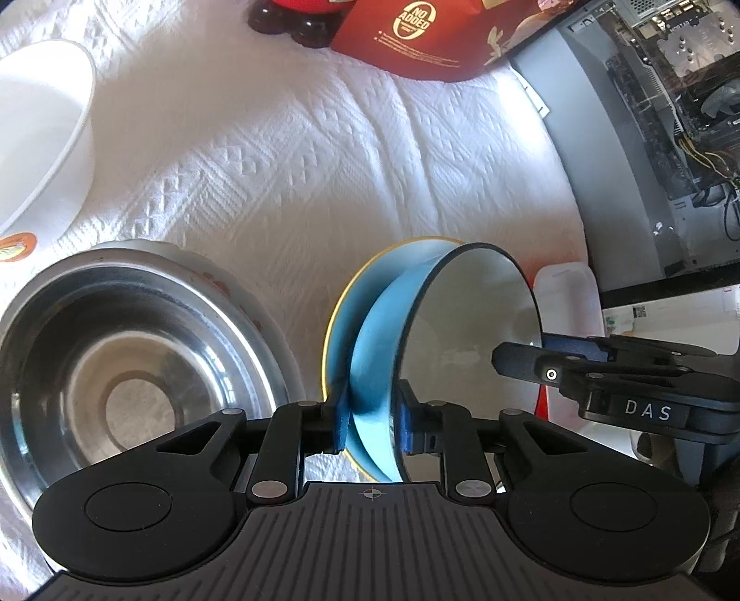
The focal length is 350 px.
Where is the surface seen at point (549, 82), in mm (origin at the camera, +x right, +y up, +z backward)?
(221, 277, -320)

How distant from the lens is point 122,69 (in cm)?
17.1

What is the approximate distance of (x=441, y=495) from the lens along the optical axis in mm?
60

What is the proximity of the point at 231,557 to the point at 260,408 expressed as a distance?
0.130m

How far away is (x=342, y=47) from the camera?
0.262 m

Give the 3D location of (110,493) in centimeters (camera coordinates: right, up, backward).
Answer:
(-5.1, -3.7, -4.7)

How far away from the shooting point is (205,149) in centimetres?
20.8

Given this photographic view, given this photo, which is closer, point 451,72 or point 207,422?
point 207,422

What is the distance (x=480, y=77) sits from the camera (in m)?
0.350

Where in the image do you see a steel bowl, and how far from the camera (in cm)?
(129, 369), 16.8 cm

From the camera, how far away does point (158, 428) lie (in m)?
0.173

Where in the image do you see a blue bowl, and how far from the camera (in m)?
[462,333], 0.167 m

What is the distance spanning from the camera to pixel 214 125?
0.695 feet

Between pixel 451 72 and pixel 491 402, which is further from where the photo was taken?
pixel 451 72

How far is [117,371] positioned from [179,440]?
0.448ft

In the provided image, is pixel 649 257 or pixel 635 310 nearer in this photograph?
pixel 649 257

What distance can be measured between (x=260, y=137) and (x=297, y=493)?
0.241 m

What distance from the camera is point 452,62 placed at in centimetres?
27.8

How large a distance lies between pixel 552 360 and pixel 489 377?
0.035 metres
